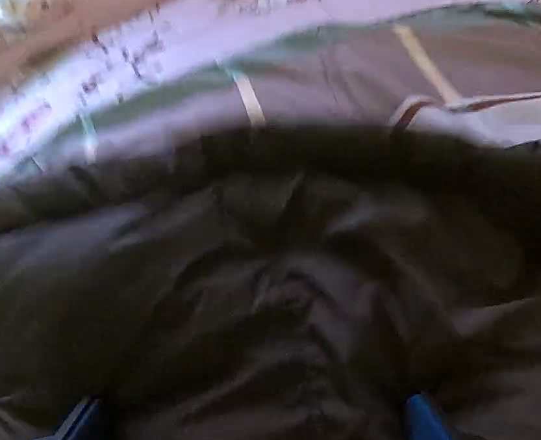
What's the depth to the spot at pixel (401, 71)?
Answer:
The distance from the camera to the spot at pixel (401, 71) is 37 centimeters.
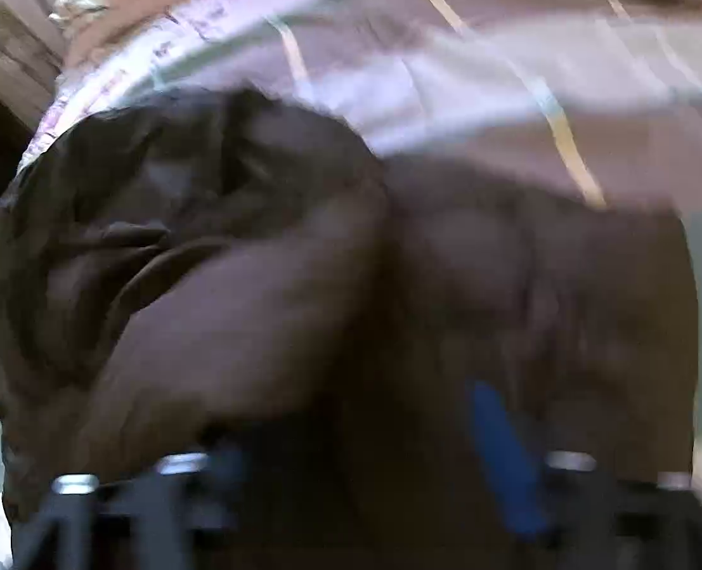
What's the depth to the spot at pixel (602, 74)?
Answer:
The distance from the camera to the spot at pixel (602, 74) is 26 centimeters.
